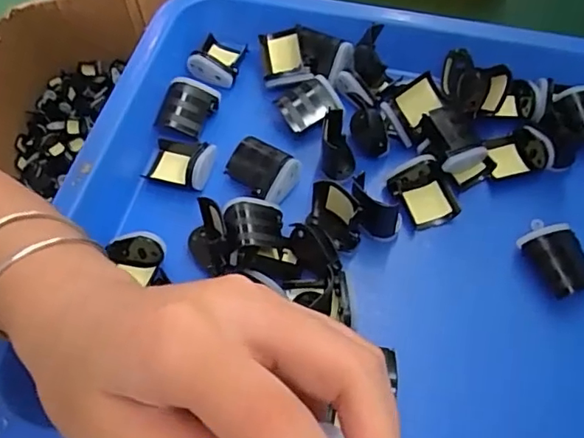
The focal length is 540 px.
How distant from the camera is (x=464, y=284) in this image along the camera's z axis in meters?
0.329

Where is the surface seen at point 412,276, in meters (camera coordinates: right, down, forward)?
(0.075, 0.036, 0.333)

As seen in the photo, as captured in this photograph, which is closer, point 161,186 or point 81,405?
point 81,405

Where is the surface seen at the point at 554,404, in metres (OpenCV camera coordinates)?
(0.149, 0.105, 0.300)

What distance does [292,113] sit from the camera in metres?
0.374

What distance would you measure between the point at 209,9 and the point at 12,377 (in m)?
0.287

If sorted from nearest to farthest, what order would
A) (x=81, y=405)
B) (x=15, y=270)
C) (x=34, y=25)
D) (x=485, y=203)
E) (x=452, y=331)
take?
1. (x=81, y=405)
2. (x=15, y=270)
3. (x=452, y=331)
4. (x=485, y=203)
5. (x=34, y=25)

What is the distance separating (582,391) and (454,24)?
25.8 centimetres

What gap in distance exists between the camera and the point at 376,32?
380mm

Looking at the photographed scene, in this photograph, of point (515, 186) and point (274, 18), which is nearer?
point (515, 186)

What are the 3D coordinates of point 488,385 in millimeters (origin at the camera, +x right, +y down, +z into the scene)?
(113, 96, 306)

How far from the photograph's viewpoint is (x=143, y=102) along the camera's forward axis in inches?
15.18

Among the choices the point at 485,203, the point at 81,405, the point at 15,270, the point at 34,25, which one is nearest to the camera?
the point at 81,405

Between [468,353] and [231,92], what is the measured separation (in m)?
0.246

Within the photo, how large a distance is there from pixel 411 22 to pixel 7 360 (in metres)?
0.331

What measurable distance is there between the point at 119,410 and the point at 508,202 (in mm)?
289

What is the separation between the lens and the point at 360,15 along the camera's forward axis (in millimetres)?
392

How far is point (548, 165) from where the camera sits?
355mm

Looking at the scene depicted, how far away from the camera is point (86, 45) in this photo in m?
1.063

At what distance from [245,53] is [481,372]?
28.6 centimetres

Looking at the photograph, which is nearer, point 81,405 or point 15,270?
point 81,405

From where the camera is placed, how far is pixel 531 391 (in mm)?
304

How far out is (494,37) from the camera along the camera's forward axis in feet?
1.251
